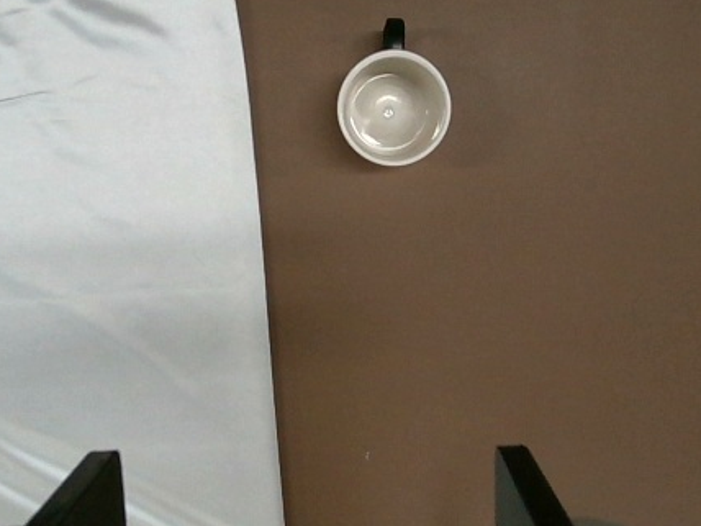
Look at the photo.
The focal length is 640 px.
- Tell me the distance from the viewpoint to the white mug. Report lengths in centimeters. Tell me briefly. If it isn't there, say none.
- The camera is 59.7 centimetres from the white mug.
- The spot at pixel (x=673, y=417) — depth? Report lengths in centimeters. Tell me briefly.
- The camera is 65.4 centimetres from the spot at pixel (x=673, y=417).
- Please report the distance between the lens and the spot at pixel (x=615, y=369). Report lengths in centimeters. Tell me briefly.
- It's about 64.5 centimetres away.
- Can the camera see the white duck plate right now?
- No.
